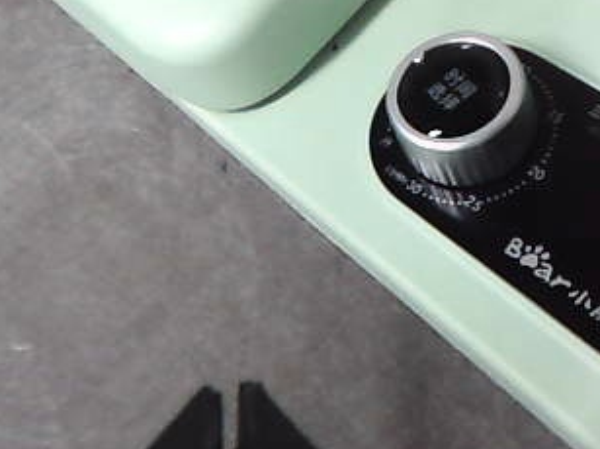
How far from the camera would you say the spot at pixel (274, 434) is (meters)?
0.104 meters.

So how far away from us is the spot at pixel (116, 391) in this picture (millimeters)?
301 millimeters.

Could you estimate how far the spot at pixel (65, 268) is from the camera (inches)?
12.9 inches.

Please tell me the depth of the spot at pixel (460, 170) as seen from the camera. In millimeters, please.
215 millimeters.

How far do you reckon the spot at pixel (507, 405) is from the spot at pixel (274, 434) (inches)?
6.6 inches.

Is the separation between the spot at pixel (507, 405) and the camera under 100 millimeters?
No.

